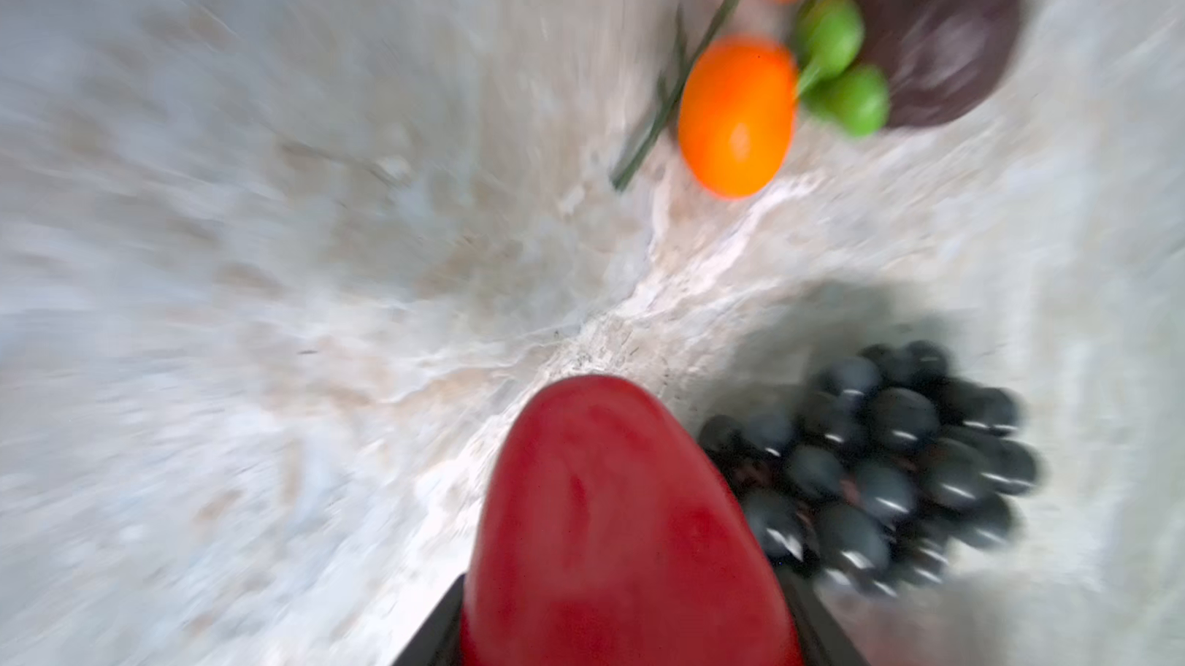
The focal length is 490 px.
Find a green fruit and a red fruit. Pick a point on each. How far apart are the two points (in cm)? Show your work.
Green fruit: pixel (854, 98), depth ~ 15.1 cm
Red fruit: pixel (630, 637), depth ~ 6.8 cm
Gap across the image ~ 12.5 cm
Depth gap = 15.1 - 6.8 = 8.3 cm
Straight-line distance = sqrt(gap across the image**2 + depth gap**2) = sqrt(12.5**2 + 8.3**2) = 15.0 cm
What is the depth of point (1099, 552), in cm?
25.1
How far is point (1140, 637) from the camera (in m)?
0.27
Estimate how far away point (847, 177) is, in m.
0.19
